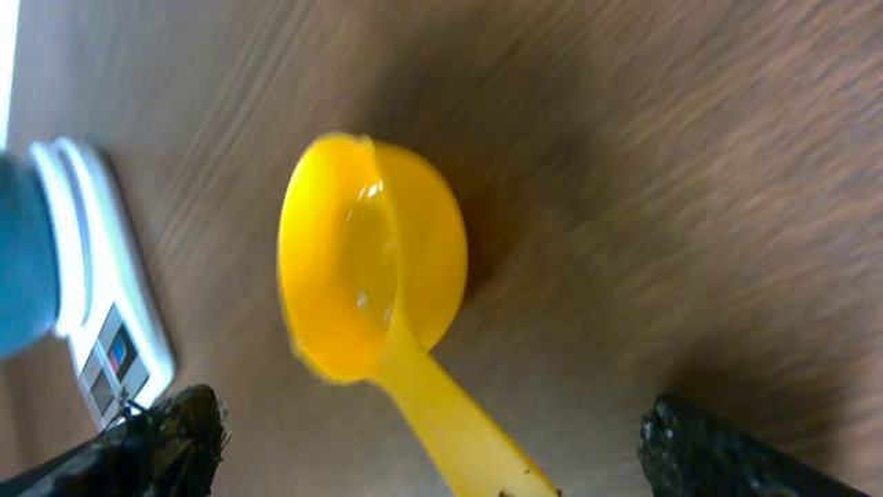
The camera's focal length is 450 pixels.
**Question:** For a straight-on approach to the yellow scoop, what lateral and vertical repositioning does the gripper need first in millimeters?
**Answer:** 20 mm left, then 17 mm up.

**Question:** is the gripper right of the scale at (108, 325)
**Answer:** Yes.

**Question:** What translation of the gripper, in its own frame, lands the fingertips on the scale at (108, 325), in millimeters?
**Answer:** 223 mm left, then 101 mm down, then 177 mm forward.

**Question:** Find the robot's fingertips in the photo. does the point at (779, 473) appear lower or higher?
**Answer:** Lower.

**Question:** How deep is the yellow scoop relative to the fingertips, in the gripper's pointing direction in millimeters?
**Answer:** Roughly 58 mm.

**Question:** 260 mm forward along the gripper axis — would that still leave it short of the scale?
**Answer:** No.

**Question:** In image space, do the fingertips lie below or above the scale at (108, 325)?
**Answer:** Below.

